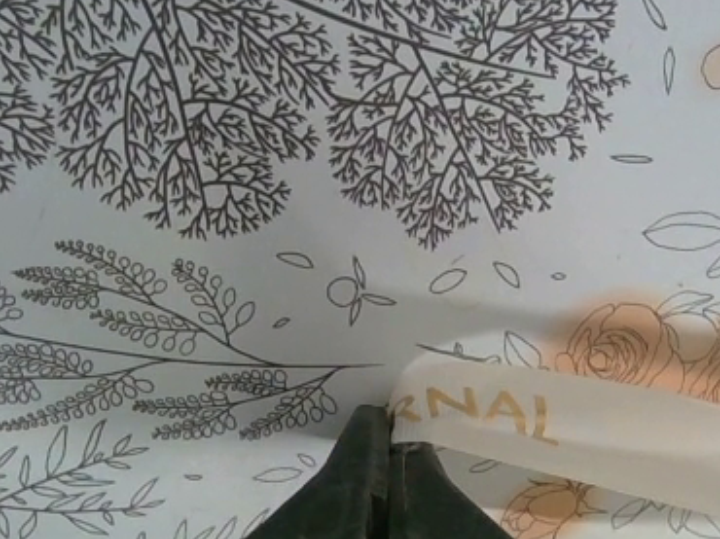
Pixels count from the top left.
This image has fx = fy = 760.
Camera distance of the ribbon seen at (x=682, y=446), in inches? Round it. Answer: 7
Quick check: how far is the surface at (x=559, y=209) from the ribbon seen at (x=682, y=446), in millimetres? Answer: 68
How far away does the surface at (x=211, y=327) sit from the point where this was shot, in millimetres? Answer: 135
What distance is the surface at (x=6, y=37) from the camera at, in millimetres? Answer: 112
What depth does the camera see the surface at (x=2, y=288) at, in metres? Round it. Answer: 0.12
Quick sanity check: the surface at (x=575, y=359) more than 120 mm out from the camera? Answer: yes
